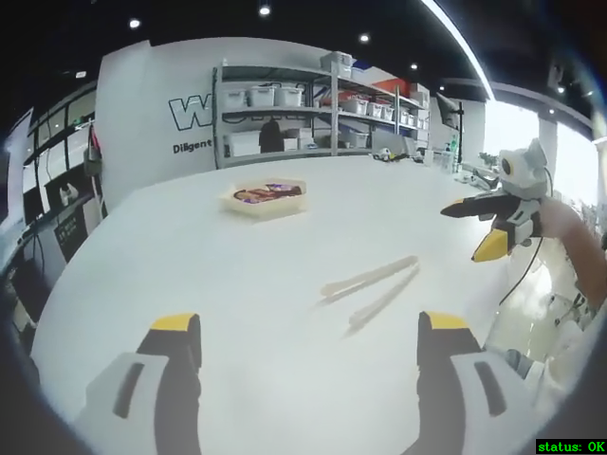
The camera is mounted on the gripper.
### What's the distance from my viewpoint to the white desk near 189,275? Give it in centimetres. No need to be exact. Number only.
23

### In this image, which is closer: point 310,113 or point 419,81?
point 310,113

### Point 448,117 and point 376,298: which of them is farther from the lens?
point 448,117

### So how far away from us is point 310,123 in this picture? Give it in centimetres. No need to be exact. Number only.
271

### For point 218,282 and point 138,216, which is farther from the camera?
point 138,216

